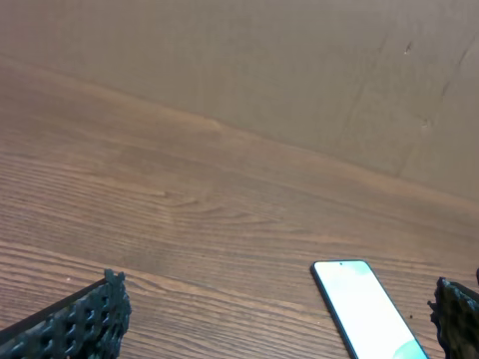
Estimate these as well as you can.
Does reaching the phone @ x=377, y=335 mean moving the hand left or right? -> right
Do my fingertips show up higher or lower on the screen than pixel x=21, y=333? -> higher
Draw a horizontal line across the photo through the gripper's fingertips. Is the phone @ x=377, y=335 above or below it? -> below
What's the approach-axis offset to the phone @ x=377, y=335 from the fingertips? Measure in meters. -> 0.135
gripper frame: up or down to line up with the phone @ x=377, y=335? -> down
